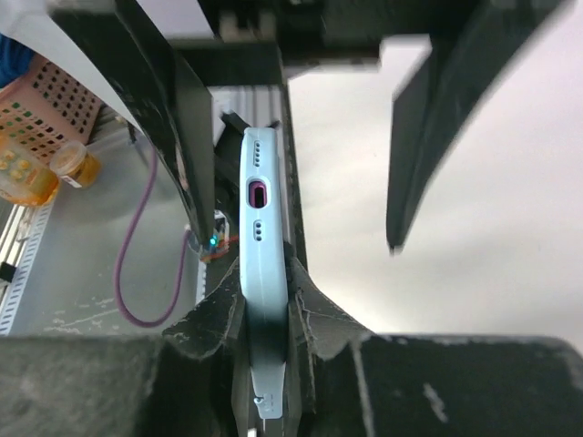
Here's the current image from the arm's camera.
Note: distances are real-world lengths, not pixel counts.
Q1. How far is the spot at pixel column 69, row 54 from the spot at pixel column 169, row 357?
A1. 0.339 m

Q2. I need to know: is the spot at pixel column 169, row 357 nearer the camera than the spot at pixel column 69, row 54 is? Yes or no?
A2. yes

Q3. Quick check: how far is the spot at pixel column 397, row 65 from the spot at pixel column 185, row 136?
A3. 0.496 m

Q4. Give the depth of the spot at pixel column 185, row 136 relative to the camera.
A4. 0.150 m

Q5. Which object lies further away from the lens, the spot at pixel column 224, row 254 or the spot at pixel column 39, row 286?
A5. the spot at pixel column 39, row 286

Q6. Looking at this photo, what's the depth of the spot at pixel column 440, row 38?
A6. 0.134 m

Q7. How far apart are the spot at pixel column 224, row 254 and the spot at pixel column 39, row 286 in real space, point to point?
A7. 0.340 m

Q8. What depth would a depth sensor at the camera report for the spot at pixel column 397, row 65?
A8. 0.568 m

